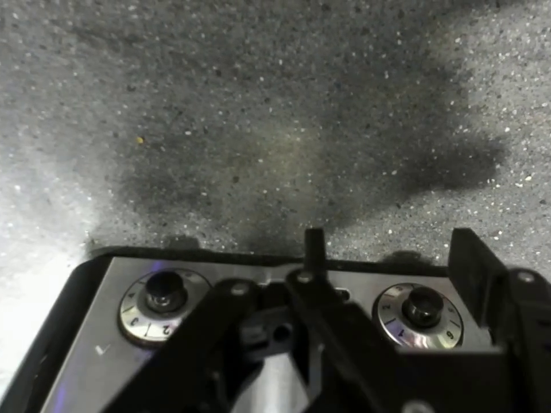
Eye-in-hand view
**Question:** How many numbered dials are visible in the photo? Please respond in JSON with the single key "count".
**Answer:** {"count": 2}

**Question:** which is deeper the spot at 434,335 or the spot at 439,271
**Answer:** The spot at 439,271

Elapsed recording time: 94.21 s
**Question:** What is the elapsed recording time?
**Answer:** 94.21 s

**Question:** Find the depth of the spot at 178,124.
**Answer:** 0.213 metres

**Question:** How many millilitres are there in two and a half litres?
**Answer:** There are 2,500 millilitres in two and a half litres.

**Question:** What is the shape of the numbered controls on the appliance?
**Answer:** Round

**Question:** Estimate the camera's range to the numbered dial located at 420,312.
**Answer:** 0.217 metres

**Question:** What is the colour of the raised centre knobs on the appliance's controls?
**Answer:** Black

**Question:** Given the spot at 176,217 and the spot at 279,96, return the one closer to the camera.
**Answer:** The spot at 279,96

